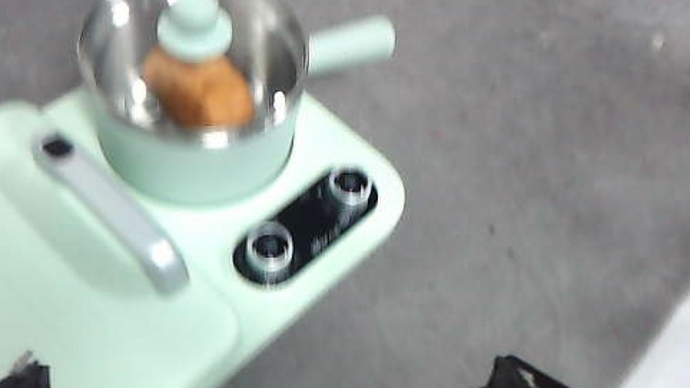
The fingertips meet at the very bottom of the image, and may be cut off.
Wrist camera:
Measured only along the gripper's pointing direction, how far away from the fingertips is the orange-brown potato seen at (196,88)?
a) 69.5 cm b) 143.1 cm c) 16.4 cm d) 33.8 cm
d
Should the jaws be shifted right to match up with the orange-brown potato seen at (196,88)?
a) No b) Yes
a
